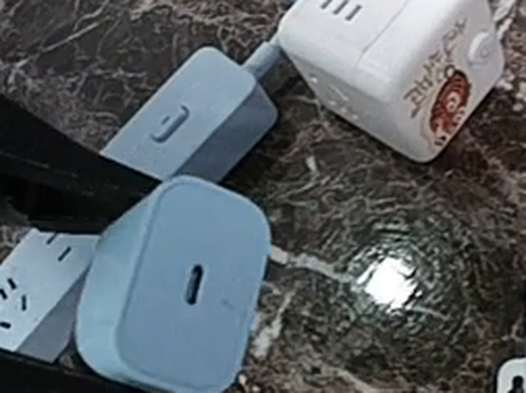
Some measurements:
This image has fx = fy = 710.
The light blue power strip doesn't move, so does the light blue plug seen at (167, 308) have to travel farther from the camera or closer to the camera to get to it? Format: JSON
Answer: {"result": "farther"}
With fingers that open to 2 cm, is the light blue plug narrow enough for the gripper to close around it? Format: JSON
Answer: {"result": false}
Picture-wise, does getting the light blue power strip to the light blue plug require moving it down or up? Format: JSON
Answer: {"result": "down"}
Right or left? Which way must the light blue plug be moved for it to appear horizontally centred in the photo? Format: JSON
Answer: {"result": "right"}
